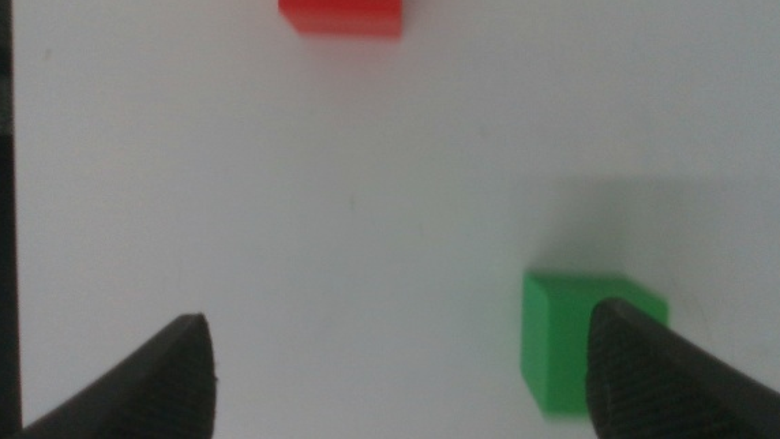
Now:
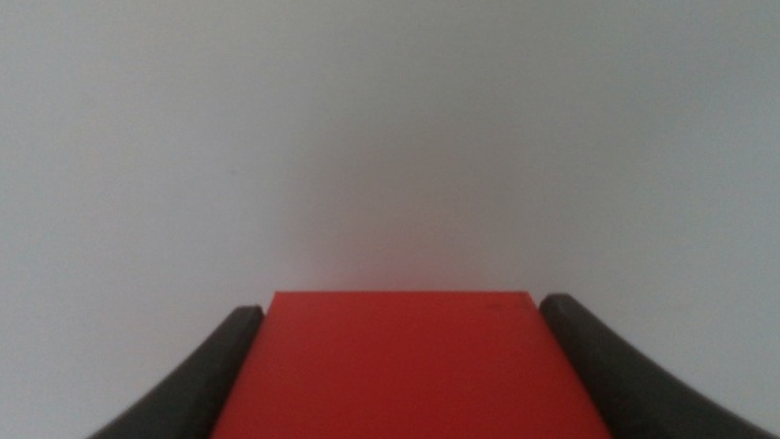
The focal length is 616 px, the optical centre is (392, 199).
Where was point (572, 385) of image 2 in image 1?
on the gripper
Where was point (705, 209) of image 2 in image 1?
out of view
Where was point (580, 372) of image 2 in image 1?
on the gripper
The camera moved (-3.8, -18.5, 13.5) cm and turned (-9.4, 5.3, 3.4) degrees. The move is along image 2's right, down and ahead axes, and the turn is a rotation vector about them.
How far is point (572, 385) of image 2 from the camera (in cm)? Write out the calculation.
In image 1: it moves with the camera, so can't triangulate
Estimated depth ≈ 9.8 cm
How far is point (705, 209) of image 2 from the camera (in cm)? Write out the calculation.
In image 1: out of view, so can't triangulate
Estimated depth ≈ 14.6 cm
